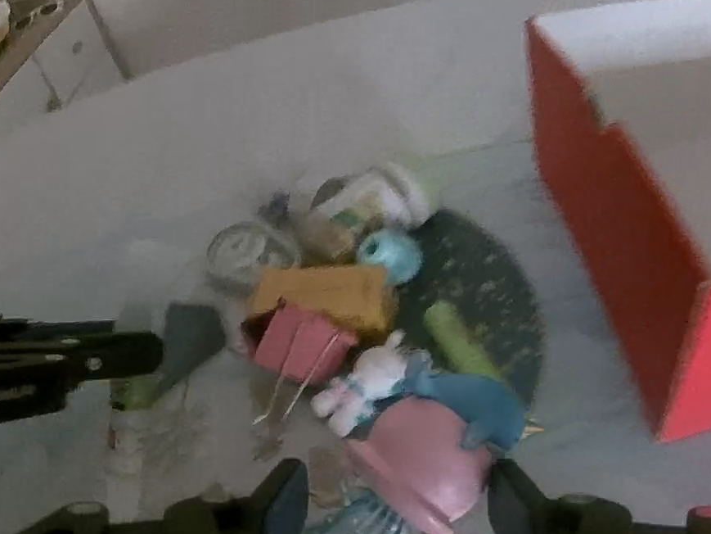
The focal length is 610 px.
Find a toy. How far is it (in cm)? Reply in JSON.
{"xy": [347, 400], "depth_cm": 27.0}
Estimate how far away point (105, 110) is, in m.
0.577
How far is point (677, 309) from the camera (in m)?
0.189
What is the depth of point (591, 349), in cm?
27.9
